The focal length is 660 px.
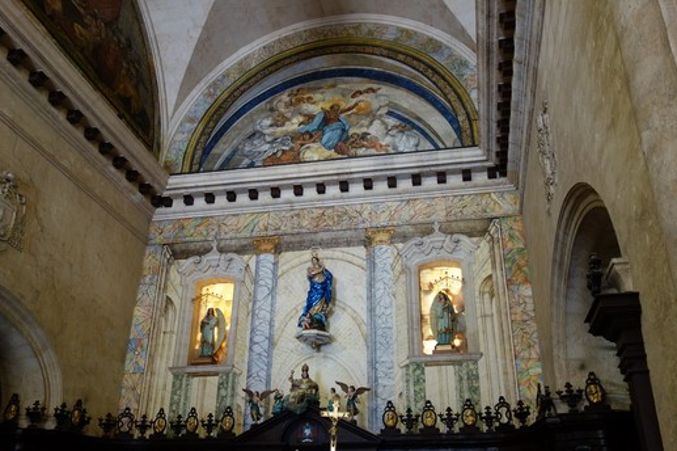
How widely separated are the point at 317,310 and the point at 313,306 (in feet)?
0.32

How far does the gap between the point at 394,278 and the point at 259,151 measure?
439cm

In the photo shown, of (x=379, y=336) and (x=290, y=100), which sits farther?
(x=290, y=100)

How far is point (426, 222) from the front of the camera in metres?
11.6

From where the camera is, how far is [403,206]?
11807 millimetres

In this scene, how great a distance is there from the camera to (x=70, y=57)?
10.4 metres

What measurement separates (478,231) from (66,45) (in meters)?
7.29

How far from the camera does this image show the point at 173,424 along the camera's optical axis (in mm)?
10055

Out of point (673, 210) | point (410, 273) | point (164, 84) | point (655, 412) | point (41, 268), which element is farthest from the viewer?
point (164, 84)

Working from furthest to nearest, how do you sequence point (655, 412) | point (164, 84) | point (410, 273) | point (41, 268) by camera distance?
point (164, 84)
point (410, 273)
point (41, 268)
point (655, 412)

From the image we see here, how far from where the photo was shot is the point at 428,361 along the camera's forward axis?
34.2 ft

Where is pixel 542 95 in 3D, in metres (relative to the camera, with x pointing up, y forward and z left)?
(1.50, 7.59, -2.35)

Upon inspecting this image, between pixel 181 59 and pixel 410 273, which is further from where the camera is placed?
pixel 181 59

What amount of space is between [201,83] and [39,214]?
216 inches

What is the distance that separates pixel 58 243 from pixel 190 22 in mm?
5785

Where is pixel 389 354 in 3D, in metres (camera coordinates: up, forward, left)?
(-2.10, 10.73, -0.83)

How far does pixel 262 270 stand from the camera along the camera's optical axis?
11.8 m

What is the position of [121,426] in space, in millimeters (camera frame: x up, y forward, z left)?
(-3182, 10499, 3439)

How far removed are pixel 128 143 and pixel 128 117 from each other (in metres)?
0.77

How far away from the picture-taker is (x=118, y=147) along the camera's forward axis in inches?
445

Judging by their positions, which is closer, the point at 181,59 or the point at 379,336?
the point at 379,336

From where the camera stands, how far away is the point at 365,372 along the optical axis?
10779 millimetres

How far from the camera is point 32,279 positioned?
30.4ft
